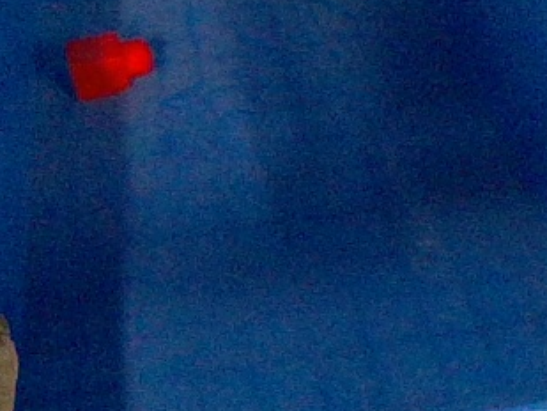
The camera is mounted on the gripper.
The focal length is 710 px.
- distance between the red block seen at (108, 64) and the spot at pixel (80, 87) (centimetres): 2.6
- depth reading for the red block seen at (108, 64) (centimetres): 49.4
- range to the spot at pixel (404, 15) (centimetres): 55.8
